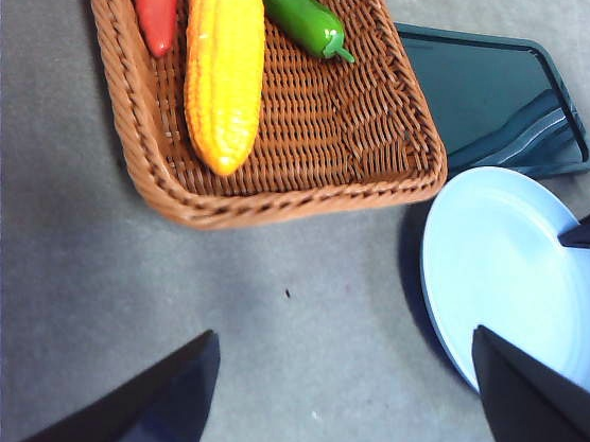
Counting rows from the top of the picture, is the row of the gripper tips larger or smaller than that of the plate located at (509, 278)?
Larger
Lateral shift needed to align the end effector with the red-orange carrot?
4.6 inches to the left
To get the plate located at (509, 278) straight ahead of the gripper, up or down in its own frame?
Down
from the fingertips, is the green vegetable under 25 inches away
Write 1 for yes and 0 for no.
1
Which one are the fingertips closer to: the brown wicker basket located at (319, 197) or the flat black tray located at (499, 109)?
The brown wicker basket
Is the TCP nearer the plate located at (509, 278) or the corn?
The corn
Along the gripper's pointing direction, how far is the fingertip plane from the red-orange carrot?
8.5 inches
